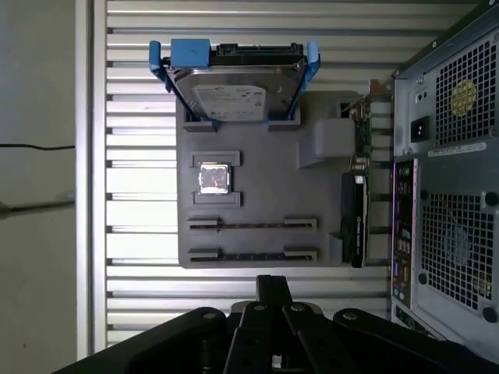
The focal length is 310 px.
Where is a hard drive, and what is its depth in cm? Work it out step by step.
Pixel: (231, 83)
Opposite edges: (163, 81), (309, 81)
Size in the image = 309 - 163 = 146 px
Real size ≈ 11.1 cm
Depth = focal length * real size / size in the image = 310 * 11.1 / 146 = 23.6 cm
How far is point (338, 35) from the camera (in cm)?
36.5
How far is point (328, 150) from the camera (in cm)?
22.5
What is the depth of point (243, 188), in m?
0.360
